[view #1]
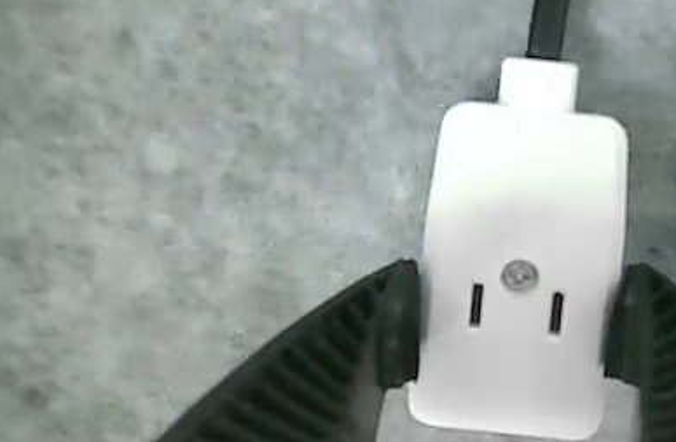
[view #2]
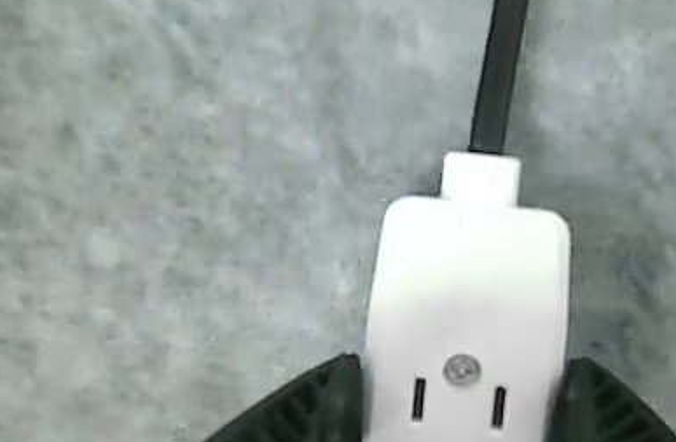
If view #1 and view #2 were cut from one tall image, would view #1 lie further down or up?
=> Down
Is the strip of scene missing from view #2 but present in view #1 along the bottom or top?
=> Bottom
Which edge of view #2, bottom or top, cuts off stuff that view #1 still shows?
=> Bottom
